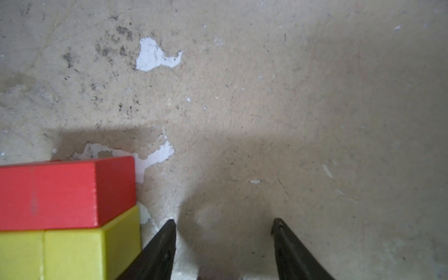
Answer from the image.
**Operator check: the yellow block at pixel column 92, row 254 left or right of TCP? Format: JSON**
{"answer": "left"}

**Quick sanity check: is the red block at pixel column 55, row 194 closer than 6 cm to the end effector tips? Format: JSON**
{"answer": false}

